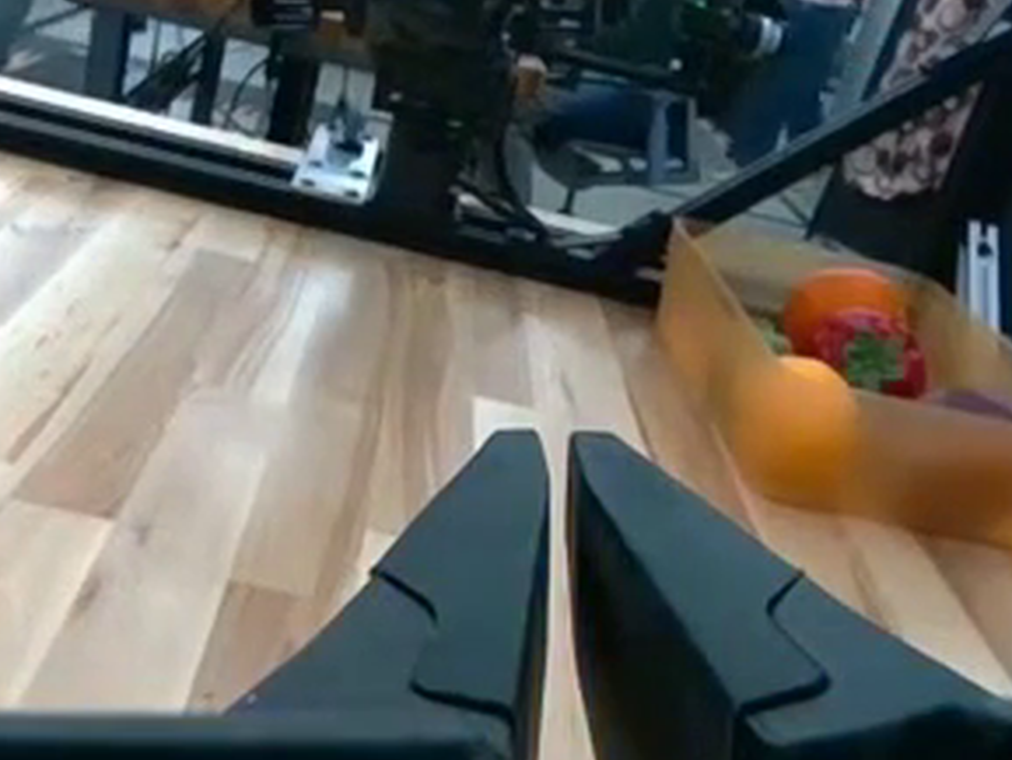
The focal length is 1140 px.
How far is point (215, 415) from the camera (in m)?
0.494
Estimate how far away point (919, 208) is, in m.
0.782
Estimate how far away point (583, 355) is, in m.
0.663
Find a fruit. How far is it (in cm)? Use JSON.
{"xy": [831, 288], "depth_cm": 68.4}
